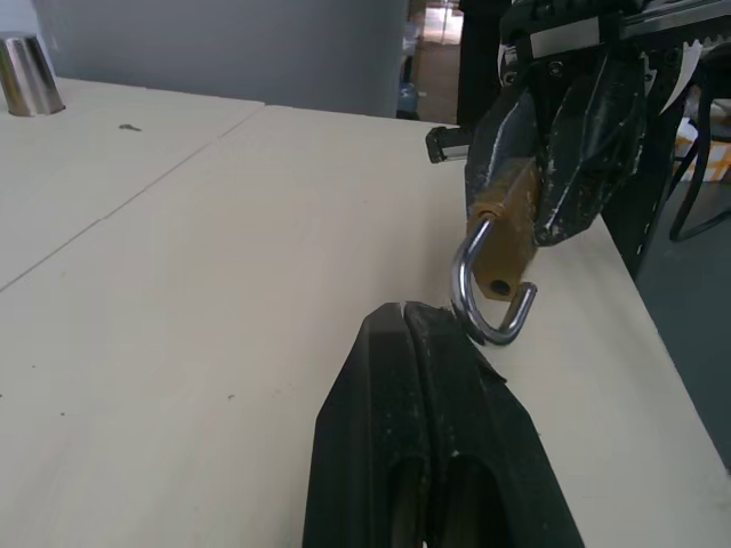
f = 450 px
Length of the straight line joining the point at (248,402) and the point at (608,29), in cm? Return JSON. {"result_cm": 19.7}
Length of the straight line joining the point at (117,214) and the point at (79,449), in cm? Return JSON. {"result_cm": 20.4}
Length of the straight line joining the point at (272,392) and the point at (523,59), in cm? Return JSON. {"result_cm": 17.1}
